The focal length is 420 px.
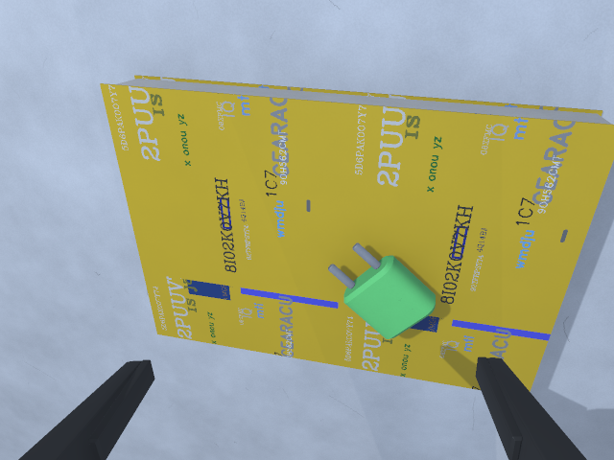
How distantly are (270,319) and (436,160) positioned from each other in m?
0.139

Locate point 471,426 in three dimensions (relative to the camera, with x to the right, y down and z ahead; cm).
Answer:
(12.0, 14.4, 29.9)

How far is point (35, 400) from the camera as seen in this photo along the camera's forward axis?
0.426 metres

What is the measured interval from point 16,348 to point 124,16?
31.3 cm

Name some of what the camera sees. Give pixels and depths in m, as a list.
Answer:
- plug (387,294): 0.209 m
- book (344,181): 0.205 m

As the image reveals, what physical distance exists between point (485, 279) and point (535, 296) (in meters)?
0.027

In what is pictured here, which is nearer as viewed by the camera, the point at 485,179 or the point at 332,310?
the point at 485,179

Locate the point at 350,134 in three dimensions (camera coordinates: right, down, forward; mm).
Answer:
(20, -44, 193)

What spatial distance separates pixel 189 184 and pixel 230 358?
0.519 feet

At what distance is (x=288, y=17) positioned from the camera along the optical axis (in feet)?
0.669

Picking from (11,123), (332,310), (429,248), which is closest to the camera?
(429,248)

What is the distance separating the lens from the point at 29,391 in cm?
42.2

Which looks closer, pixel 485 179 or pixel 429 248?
pixel 485 179

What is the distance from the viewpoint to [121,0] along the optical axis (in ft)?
0.729

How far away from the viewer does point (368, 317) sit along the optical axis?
8.62 inches

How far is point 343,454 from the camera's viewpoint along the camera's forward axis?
0.351 meters

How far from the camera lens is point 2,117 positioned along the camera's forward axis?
27.7 cm

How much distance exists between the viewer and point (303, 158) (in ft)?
0.673
